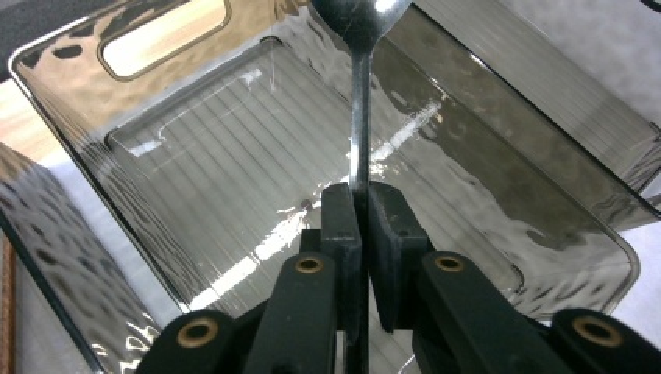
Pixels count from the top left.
I want to know how far point (30, 162) is from point (424, 88). Report lengths in metres. Format: JSON
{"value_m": 0.239}
What's the camera's distance to the bin floor at (236, 156)? Report lengths in metres. Format: JSON
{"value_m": 0.231}
